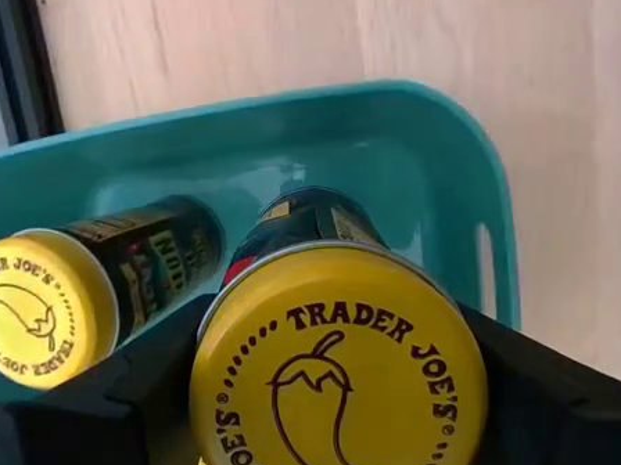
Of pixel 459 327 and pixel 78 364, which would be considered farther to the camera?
pixel 78 364

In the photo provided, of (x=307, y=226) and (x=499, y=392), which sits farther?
(x=307, y=226)

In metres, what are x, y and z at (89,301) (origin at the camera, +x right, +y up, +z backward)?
(-0.061, -0.019, -0.120)

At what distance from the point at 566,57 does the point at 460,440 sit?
0.178 metres

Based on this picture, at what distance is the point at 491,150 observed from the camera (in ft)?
0.430

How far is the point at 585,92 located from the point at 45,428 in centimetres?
22.0

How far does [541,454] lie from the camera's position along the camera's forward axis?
6.5 centimetres

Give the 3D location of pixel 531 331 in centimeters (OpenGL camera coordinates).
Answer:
(10.3, -4.7, -21.5)

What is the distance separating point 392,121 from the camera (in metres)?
0.176

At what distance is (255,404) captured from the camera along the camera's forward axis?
0.222 ft

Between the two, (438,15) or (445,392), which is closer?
(445,392)

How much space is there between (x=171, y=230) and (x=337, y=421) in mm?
132

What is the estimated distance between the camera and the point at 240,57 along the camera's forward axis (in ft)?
0.675

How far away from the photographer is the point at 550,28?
0.188 metres

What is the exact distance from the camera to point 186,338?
0.251 ft

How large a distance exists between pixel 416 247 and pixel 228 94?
0.114 m

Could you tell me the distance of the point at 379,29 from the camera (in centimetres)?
19.6

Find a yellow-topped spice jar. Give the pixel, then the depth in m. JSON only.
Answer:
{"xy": [336, 374], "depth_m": 0.067}
